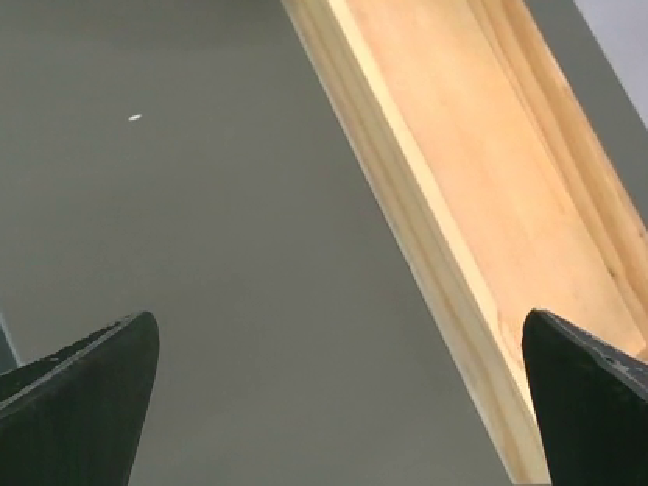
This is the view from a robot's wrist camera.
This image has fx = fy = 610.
### Camera distance of point (173, 338)? Tell me briefly.
Looking through the camera, point (173, 338) is about 37.8 cm away.

### Give me the direct distance from point (126, 122) to point (58, 483). Tell me briefly.
The real-world distance between point (126, 122) and point (58, 483) is approximately 34.7 cm.

### In this picture, how far from the camera is point (126, 122)? Tell me briefly.
The distance from the camera to point (126, 122) is 41.5 cm.

### How far does the camera sit from point (570, 399)? Tell me briefly.
Point (570, 399) appears at a camera distance of 11.7 cm.

### What depth does the camera see point (58, 483) at? Tell me briefly.
From the viewpoint of this photo, point (58, 483) is 10.1 cm away.

### Does point (503, 86) lie beyond 100 cm of the camera?
no

